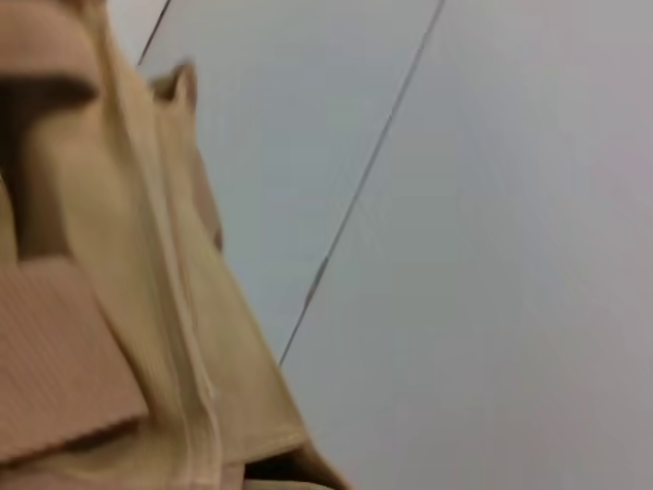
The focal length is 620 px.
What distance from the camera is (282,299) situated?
0.589 metres

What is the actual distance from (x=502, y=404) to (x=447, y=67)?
305 millimetres

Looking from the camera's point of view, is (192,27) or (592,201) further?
(192,27)

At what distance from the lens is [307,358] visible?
558 mm

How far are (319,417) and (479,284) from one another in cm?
17.9

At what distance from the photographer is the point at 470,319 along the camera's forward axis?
49.9cm

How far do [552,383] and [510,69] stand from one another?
27.0 cm

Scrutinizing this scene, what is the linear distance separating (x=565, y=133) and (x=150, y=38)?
0.563m

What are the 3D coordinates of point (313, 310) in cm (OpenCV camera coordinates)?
(-1.8, 5.9, 56.7)

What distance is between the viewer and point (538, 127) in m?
0.519

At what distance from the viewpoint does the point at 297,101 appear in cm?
65.5

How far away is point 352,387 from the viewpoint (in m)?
0.531

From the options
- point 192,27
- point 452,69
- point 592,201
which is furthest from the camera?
point 192,27

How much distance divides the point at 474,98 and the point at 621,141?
129 mm

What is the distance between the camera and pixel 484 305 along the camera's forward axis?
498mm

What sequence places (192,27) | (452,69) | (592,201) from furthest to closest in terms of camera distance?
(192,27) → (452,69) → (592,201)

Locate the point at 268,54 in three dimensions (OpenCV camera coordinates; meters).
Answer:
(-0.073, -0.216, 0.698)

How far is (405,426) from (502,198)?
20.3cm

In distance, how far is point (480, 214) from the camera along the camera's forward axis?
52.1 cm

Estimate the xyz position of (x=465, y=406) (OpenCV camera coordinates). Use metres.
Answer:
(0.103, 0.125, 0.482)

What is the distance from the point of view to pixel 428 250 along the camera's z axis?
533 mm

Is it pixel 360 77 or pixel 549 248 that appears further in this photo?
pixel 360 77
